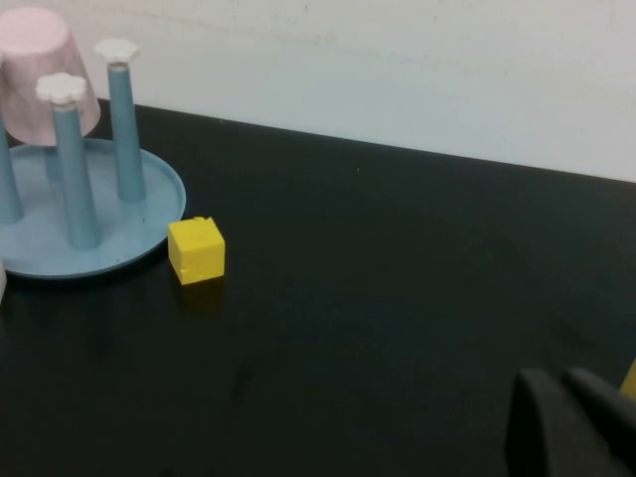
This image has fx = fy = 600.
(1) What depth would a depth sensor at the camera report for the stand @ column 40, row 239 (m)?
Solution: 0.381m
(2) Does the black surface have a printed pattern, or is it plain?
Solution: Plain, no printed pattern
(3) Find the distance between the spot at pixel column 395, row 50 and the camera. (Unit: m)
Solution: 0.502m
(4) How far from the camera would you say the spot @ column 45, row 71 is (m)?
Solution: 0.334m
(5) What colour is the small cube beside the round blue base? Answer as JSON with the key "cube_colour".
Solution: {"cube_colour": "yellow"}
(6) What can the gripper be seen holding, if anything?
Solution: The gripper can't be seen holding anything.
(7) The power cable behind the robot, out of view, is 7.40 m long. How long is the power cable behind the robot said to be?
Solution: 7.40 m
